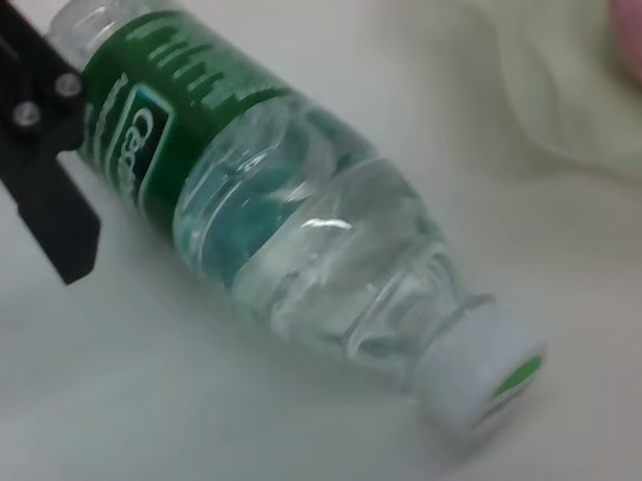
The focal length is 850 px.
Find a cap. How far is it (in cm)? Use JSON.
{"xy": [486, 358], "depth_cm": 19.9}
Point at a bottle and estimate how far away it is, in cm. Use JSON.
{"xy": [273, 198], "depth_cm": 22.0}
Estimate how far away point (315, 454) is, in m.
0.241
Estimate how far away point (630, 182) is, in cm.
26.8
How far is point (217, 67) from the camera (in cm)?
23.9
